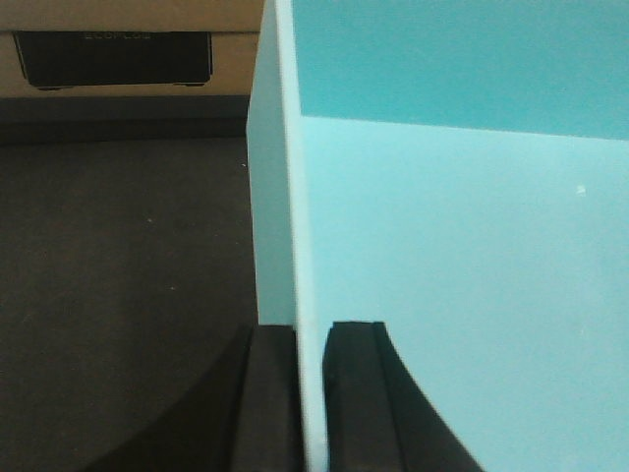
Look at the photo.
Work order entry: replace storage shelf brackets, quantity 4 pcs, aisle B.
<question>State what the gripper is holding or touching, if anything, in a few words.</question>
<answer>Apparently the container's wall, between its fingers</answer>
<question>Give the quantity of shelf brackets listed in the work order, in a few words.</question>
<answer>4 pcs</answer>
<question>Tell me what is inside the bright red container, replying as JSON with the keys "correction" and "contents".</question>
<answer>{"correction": "The container is light blue, not red", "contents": "nothing apparent in the visible part"}</answer>
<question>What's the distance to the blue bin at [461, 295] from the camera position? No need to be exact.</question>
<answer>about 9 in</answer>
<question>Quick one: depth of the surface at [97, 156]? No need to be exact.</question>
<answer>about 28 in</answer>
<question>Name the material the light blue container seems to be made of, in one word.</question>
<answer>Plastic</answer>
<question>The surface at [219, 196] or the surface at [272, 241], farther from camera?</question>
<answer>the surface at [219, 196]</answer>
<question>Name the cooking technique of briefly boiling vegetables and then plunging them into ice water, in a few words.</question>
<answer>Blanching</answer>
